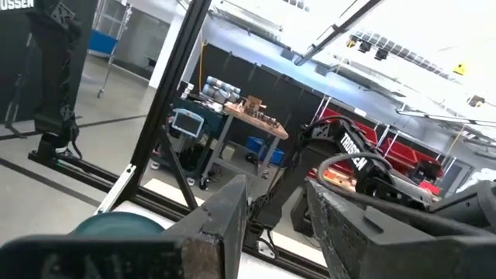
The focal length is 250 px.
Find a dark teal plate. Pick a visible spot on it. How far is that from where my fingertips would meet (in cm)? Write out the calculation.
Where the fingertips would meet: at (273, 183), depth ≈ 10.9 cm
Dark teal plate: at (116, 224), depth ≈ 54.6 cm
Ahead = object depth - fingertip depth = 54.6 - 10.9 = 43.7 cm
Right of the fingertips ≈ -30.0 cm
Down from the fingertips ≈ 16.4 cm
Total distance = sqrt(ahead^2 + right^2 + down^2) = sqrt(43.7^2 + (-30.0)^2 + 16.4^2) = 55.5 cm
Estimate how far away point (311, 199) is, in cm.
9.8
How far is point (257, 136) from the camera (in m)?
3.803
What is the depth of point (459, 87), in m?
4.168
